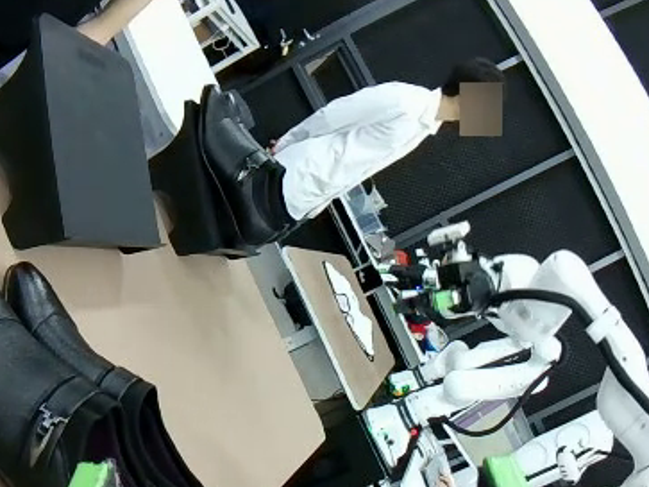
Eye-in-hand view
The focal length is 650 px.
point (335, 43) depth from viewpoint: 4.39 metres.
nearest pick (point (304, 448), point (219, 8)): Point (304, 448).
closest between point (378, 335) and point (458, 172): Point (378, 335).
distance camera to point (286, 36): 4.50 metres.
range to point (487, 230): 4.20 metres.
point (286, 36) / point (219, 8) distance: 0.82 metres.
real distance point (304, 448) to point (335, 43): 3.74 metres.
